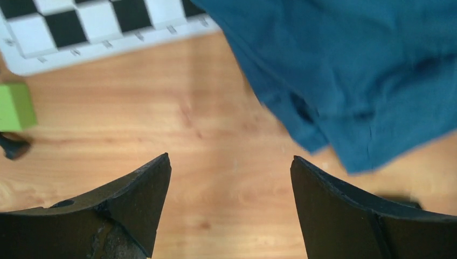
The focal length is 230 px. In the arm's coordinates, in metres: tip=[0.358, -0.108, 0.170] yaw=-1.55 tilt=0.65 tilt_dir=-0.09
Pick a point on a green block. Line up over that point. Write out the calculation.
Green block: at (13, 105)
Spot straight below the gripper: (220, 115)
Offset right in the picture ≈ -0.227 m
Offset up in the picture ≈ 0.017 m
Picture right, in the arm's axes = (cos(yaw), sin(yaw)) = (cos(-1.55), sin(-1.55)) = (0.021, -1.000)
Picture up, in the arm's axes = (-sin(yaw), cos(yaw)) = (1.000, 0.021)
Move = offset right · picture right + offset up · picture up = -0.227 · (0.021, -1.000) + 0.017 · (1.000, 0.021) = (0.012, 0.227) m
Target = tip + move = (0.358, -0.108) + (0.012, 0.227) = (0.370, 0.119) m
Distance to move = √(0.012² + 0.227²) = 0.227 m
Lined up to begin with (within 0.02 m)? 0.227 ≥ 0.02, so no
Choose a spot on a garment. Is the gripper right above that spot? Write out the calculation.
Garment: at (350, 70)
Spot straight below the gripper: (220, 115)
Offset right in the picture ≈ 0.158 m
Offset up in the picture ≈ 0.060 m
Picture right, in the arm's axes = (cos(yaw), sin(yaw)) = (cos(-1.55), sin(-1.55)) = (0.021, -1.000)
Picture up, in the arm's axes = (-sin(yaw), cos(yaw)) = (1.000, 0.021)
Move = offset right · picture right + offset up · picture up = 0.158 · (0.021, -1.000) + 0.060 · (1.000, 0.021) = (0.063, -0.157) m
Target = tip + move = (0.358, -0.108) + (0.063, -0.157) = (0.421, -0.265) m
Distance to move = √(0.063² + (-0.157)²) = 0.169 m
Lined up (within 0.02 m)? 0.169 ≥ 0.02, so no
